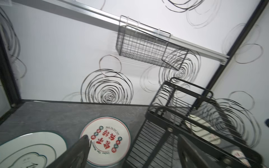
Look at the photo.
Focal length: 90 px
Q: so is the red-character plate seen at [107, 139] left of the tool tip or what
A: Yep
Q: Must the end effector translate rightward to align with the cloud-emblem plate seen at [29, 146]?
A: Nope
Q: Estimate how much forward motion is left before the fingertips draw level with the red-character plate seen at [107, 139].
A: About 18.7 cm.
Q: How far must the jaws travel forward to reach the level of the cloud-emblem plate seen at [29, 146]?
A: Around 12.7 cm to go.
